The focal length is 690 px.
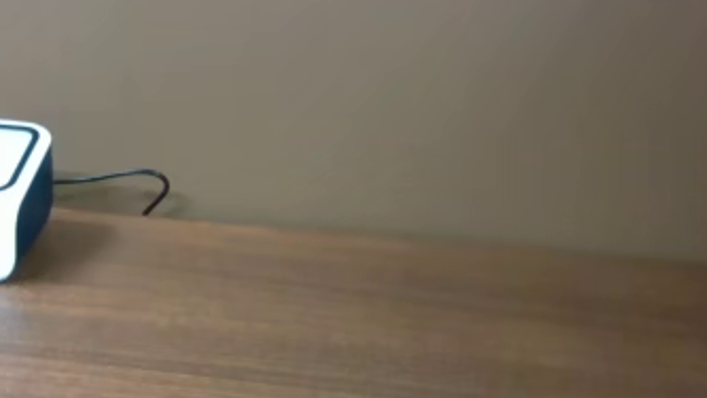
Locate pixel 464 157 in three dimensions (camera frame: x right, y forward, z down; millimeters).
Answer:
(98, 641, -36)

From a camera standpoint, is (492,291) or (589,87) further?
(589,87)

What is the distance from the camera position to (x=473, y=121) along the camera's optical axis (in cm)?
62.9

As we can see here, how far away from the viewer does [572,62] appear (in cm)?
61.9

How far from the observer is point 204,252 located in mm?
564

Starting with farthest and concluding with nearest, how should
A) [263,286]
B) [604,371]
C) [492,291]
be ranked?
[492,291], [263,286], [604,371]

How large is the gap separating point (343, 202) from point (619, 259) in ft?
0.868

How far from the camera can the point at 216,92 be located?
1.969ft

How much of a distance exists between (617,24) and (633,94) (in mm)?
64

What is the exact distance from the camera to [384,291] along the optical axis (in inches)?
21.59

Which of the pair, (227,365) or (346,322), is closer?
(227,365)

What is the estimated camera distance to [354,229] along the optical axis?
0.657 m

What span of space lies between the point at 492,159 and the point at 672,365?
0.229 metres

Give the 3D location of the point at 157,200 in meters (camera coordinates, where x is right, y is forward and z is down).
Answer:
(-0.184, 0.630, 0.001)

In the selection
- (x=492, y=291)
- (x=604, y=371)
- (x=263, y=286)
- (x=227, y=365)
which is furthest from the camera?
(x=492, y=291)

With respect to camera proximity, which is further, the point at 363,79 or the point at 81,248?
the point at 363,79

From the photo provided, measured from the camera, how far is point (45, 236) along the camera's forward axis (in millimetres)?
553

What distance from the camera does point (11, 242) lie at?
0.464 m

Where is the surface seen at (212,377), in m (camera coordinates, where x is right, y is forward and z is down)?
(-0.087, 0.411, 0.110)

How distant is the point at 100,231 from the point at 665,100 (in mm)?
505

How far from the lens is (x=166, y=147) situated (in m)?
0.614

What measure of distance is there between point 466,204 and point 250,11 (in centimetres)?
26.2

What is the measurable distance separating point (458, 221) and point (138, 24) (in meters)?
0.338
